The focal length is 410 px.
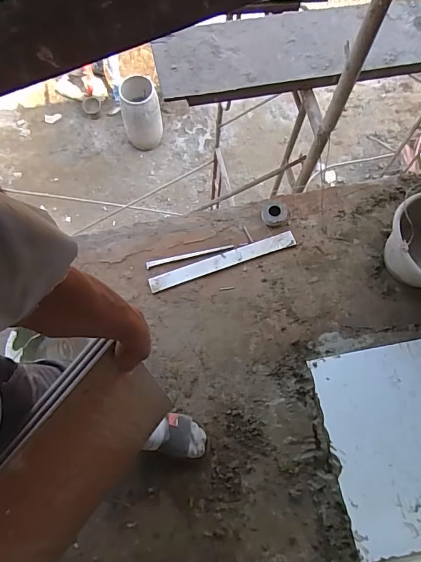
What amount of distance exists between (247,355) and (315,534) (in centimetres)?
48.4

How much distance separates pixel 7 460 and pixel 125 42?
0.508 meters

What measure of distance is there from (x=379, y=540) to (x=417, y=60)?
1.486 metres

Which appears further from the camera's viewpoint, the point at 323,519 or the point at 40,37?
the point at 323,519

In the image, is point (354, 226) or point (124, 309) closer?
point (124, 309)

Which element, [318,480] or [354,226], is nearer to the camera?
[318,480]

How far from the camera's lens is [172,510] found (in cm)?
112.7

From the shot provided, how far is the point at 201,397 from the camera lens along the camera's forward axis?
1.231 m

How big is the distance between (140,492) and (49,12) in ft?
3.868

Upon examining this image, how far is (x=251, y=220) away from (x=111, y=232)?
0.486m

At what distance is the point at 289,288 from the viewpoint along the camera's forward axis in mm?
1335

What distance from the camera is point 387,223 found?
55.46 inches

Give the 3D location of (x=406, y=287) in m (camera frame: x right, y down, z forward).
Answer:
(0.640, 0.014, 1.336)

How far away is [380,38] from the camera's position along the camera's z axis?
145.4 centimetres

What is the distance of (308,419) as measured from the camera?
1.189 meters

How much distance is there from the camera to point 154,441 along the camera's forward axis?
43.50 inches

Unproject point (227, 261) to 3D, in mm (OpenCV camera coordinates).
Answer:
(62, -72, 1366)

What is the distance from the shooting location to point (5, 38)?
8.15 inches

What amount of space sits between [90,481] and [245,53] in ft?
4.408

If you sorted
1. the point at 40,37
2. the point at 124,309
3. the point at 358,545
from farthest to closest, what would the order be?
the point at 358,545
the point at 124,309
the point at 40,37

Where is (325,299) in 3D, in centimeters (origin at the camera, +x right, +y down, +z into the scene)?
(37.5, 5.2, 133.1)

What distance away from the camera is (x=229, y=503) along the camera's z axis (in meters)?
1.135

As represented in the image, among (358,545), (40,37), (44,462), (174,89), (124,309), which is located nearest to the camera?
(40,37)
